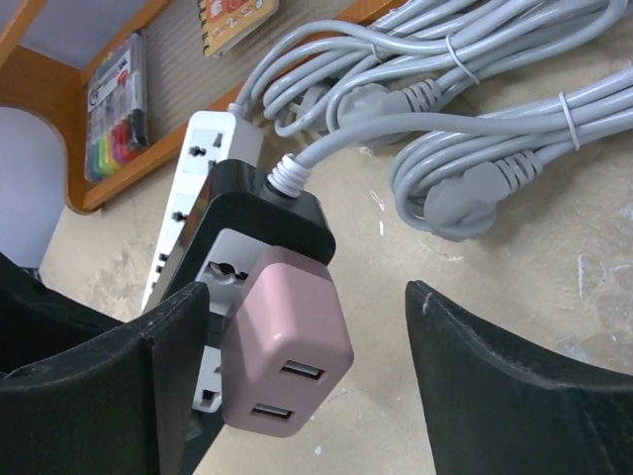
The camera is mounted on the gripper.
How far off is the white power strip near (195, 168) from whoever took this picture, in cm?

30.2 cm

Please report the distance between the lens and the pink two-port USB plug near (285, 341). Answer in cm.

11.6 cm

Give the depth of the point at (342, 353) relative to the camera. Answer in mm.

121 mm

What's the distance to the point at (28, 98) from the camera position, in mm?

473 mm

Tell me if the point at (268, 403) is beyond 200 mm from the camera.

no

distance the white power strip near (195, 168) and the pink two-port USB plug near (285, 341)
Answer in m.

0.216 m

